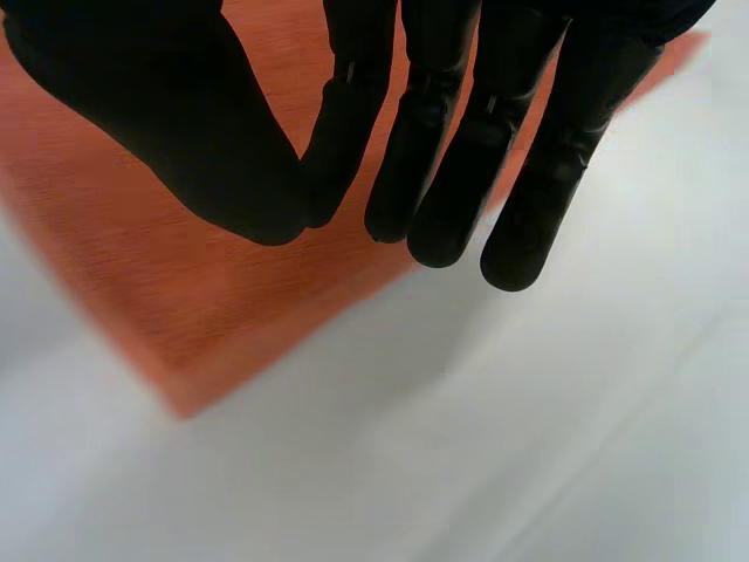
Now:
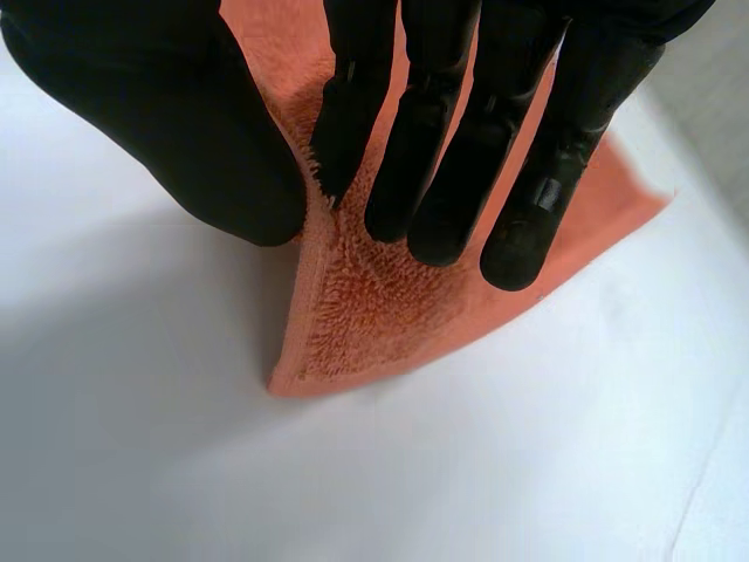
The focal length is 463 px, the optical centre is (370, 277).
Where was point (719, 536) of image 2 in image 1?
out of view
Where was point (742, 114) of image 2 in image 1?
out of view
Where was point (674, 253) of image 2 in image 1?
out of view
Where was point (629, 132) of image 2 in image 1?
out of view
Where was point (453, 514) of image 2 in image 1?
[570, 229]
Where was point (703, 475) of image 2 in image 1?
out of view
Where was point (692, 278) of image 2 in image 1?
out of view
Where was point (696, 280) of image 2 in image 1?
out of view
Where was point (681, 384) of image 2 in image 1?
out of view
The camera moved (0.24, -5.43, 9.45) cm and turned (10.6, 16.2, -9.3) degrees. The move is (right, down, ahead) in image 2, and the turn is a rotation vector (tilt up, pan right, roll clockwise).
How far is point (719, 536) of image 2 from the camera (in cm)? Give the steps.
Match in image 1: out of view, so can't triangulate
Depth: about 25.5 cm
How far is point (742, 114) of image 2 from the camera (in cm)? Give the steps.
Match in image 1: out of view, so can't triangulate
Depth: about 52.0 cm
